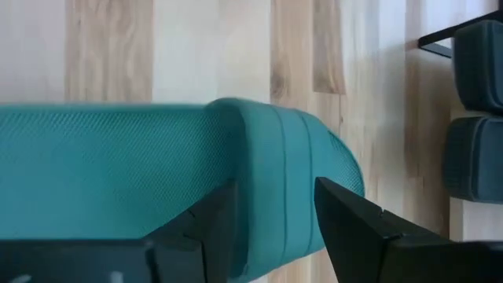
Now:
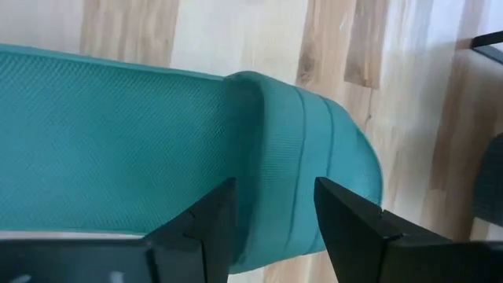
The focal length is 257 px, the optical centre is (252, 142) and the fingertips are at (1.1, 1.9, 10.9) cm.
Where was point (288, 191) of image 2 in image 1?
[281, 199]
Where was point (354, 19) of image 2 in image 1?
[313, 36]
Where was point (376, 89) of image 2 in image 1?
[344, 94]
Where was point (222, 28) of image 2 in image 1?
[196, 61]
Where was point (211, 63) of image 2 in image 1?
[190, 93]
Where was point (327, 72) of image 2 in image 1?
[297, 86]
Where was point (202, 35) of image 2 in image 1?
[178, 70]
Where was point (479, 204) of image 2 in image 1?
[449, 184]
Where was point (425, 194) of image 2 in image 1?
[404, 183]
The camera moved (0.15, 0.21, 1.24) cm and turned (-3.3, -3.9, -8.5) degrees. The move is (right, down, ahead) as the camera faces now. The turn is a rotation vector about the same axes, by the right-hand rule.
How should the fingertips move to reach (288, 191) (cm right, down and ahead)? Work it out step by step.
Same point in image 1: (281, 199)
Lens distortion: small
Without the rotation = (281, 199) rotated by (3.3, 3.9, 8.5) degrees = (291, 189)
Parallax in x = 291 - 288 = 3 px, too small to triangulate
Depth: about 12.7 cm
Right of the camera = (x - centre x) * depth / focal length = (288 - 252) * 12.7 / 257 = 1.8 cm
Down from the camera = (y - centre y) * depth / focal length = (191 - 142) * 12.7 / 257 = 2.4 cm
From the fingertips = (right, down, depth) - fingertips = (1.8, 2.4, 12.7) - (1.1, 1.9, 10.9) = (0.7, 0.5, 1.8) cm
Would the fingertips close on that exact spot? maybe
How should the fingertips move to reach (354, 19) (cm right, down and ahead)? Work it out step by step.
Same point in image 1: (313, 36)
Lens distortion: small
Without the rotation = (313, 36) rotated by (3.3, 3.9, 8.5) degrees = (351, 28)
Parallax in y = 28 - 19 = 9 px, too small to triangulate
Depth: about 20.1 cm
Right of the camera: about 8.0 cm
Down from the camera: about -9.8 cm
From the fingertips = (right, down, depth) - fingertips = (8.0, -9.8, 20.1) - (1.1, 1.9, 10.9) = (6.9, -11.7, 9.2) cm
Would the fingertips close on that exact spot? no
